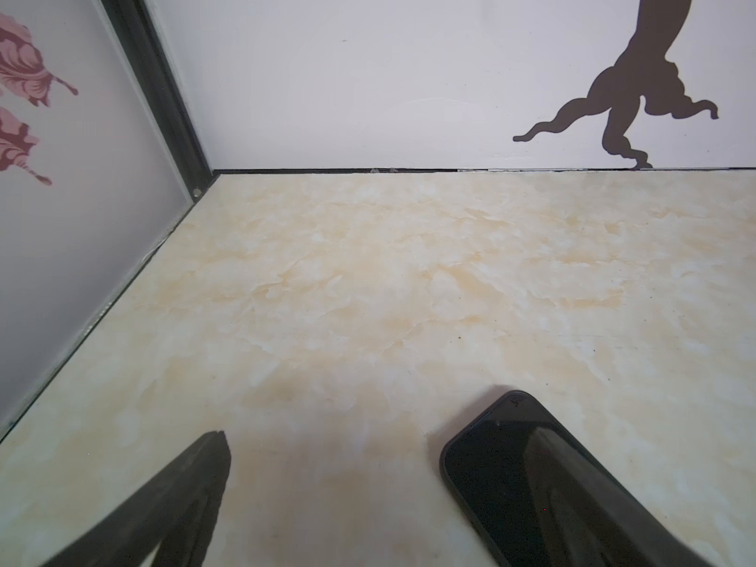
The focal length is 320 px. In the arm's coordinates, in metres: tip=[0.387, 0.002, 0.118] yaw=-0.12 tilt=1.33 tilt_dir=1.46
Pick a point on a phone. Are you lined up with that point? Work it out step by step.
Phone: at (480, 461)
Spot straight below the gripper: (381, 541)
Error right in the picture ≈ 0.056 m
Error up in the picture ≈ 0.030 m
Picture right, in the arm's axes = (cos(yaw), sin(yaw)) = (cos(-0.12), sin(-0.12)) = (0.993, -0.120)
Picture up, in the arm's axes = (-sin(yaw), cos(yaw)) = (0.120, 0.993)
Move = error right · picture right + error up · picture up = 0.056 · (0.993, -0.120) + 0.030 · (0.120, 0.993) = (0.059, 0.023) m
Target = tip + move = (0.387, 0.002) + (0.059, 0.023) = (0.446, 0.025) m
Length of the move = √(0.059² + 0.023²) = 0.063 m
Lined up (within 0.02 m)? 0.063 ≥ 0.02, so no
